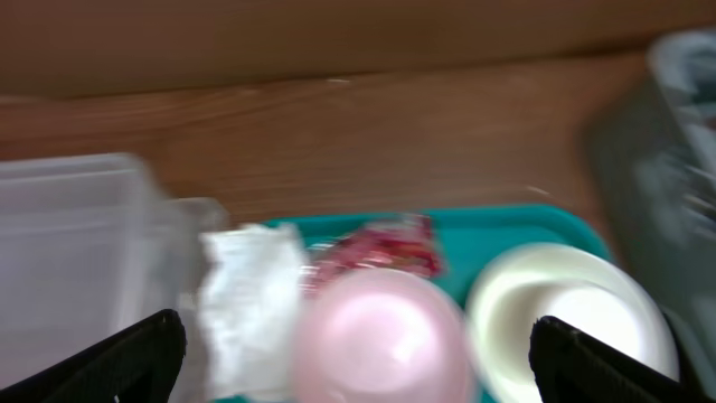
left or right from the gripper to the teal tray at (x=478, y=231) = right
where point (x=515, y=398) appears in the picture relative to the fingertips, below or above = below
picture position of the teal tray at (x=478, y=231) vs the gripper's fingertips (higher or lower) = higher
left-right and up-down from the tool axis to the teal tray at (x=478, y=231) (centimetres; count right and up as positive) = 10.1, -8.4
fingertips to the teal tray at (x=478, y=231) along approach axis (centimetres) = 19.4
